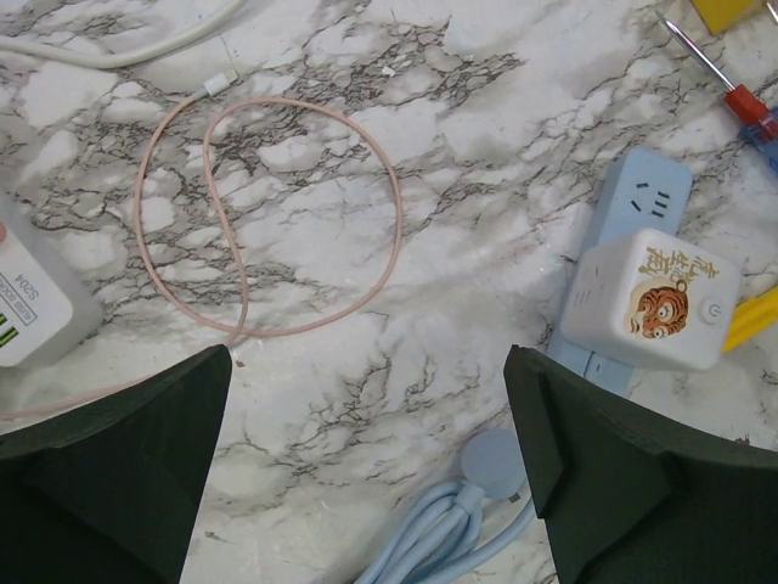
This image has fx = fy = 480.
[INFO] lateral correction for the plug at (50, 310): 18 cm to the left
[INFO] forward end effector travel left to the plug at (50, 310): 8 cm
[INFO] forward reach from fingertips to the yellow cube-shaped plastic socket block at (725, 18): 27 cm
[INFO] side offset from the jaws to the yellow cube-shaped plastic socket block at (725, 18): 23 cm to the right
